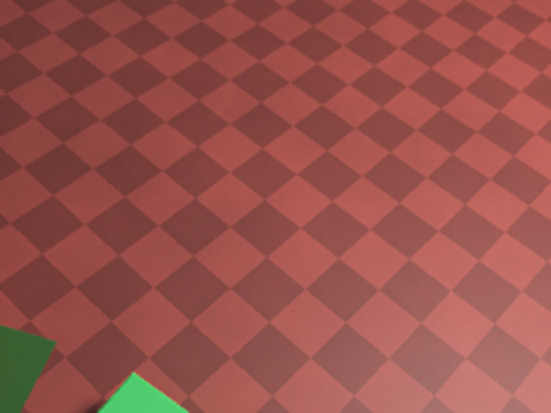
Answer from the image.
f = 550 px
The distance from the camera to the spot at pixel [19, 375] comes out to 26.7 cm.
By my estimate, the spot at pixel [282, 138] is 38.9 cm from the camera.
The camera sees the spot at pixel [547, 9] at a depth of 50.9 cm.
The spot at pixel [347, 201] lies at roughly 35.9 cm from the camera.
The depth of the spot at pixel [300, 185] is 36.4 cm.
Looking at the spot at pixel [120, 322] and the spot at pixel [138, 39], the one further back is the spot at pixel [138, 39].
